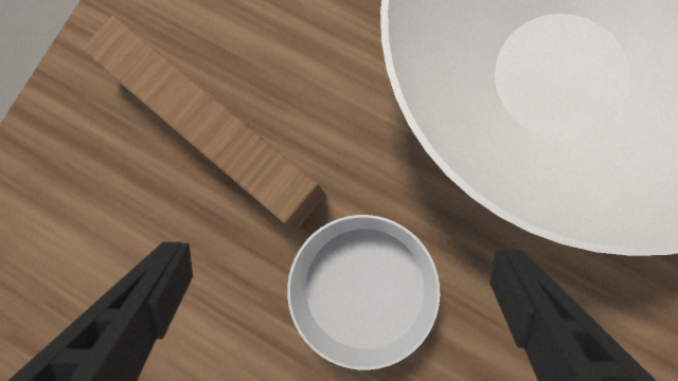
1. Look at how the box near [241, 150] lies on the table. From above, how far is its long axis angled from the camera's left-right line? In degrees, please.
40
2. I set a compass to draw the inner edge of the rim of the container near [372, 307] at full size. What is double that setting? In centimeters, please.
5.6
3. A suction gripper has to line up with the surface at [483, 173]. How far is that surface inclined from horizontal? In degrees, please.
52
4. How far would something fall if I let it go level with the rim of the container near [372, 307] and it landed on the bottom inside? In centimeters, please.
2.4
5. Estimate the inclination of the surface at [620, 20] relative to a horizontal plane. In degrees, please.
42
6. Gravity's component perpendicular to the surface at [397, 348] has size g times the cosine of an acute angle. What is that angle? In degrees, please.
83
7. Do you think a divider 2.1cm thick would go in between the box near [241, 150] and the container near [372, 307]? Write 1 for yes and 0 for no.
0
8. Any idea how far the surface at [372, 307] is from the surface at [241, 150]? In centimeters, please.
8.5
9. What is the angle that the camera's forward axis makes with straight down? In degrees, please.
9
